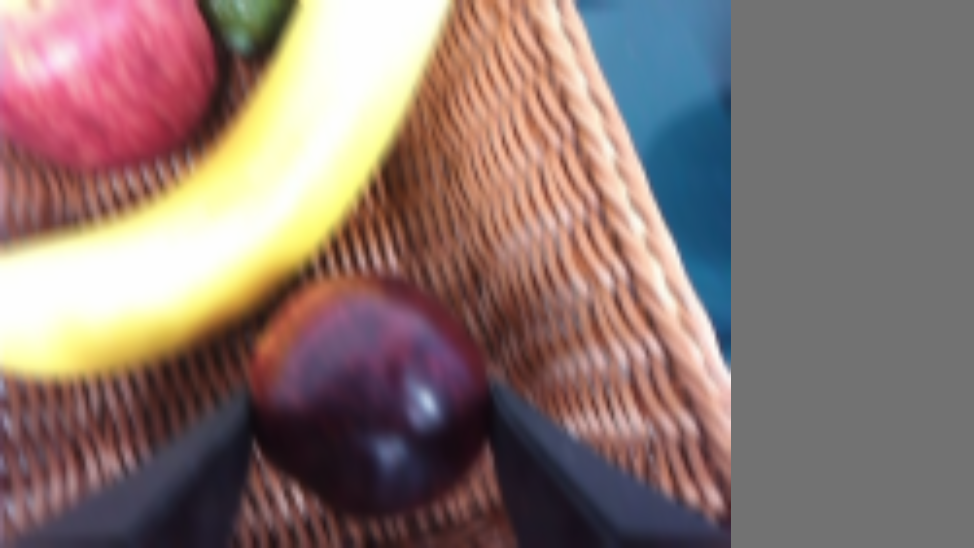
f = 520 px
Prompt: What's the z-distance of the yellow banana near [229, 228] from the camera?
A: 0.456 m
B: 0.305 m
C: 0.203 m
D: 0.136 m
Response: D

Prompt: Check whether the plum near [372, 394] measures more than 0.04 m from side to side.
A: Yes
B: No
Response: A

